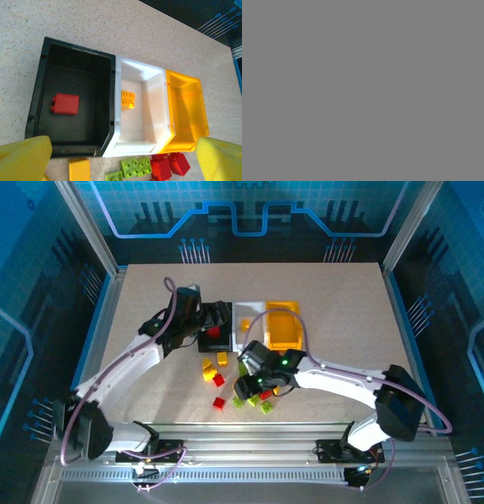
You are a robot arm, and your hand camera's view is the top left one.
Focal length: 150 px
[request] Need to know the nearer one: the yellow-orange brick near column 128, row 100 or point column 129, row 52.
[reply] the yellow-orange brick near column 128, row 100
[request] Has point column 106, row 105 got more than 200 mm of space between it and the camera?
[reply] yes
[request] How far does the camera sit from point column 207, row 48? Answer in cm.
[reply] about 59.6 cm
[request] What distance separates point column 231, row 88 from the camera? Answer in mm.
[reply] about 603 mm
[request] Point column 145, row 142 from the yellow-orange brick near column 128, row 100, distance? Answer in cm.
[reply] about 9.8 cm
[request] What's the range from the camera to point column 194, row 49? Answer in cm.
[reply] about 54.6 cm
